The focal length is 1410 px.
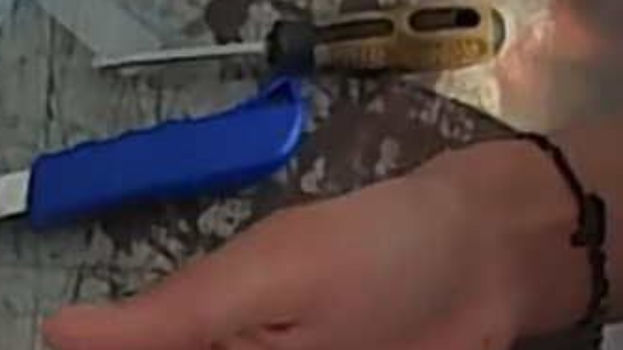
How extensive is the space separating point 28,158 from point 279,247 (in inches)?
13.81

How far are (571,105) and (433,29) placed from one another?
0.075 metres

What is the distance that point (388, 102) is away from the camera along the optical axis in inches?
25.74

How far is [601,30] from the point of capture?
67.0cm

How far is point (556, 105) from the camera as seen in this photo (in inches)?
25.88

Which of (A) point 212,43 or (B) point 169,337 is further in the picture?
(A) point 212,43

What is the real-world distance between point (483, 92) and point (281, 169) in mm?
103

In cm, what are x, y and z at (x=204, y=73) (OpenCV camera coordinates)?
(-5.0, -4.7, 65.3)

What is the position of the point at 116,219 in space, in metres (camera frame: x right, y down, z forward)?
(-0.086, 0.020, 0.623)

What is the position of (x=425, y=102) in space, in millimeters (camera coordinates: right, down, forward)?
(53, -34, 656)

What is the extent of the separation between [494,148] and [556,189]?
0.80 inches

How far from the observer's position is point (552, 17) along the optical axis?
672 mm

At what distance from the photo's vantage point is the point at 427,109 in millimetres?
655

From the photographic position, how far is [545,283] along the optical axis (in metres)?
0.375

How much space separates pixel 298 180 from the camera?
25.13 inches

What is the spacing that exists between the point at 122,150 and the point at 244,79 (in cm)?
7.4

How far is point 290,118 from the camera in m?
0.638

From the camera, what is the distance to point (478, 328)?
0.360 m

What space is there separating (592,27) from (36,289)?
0.934 feet
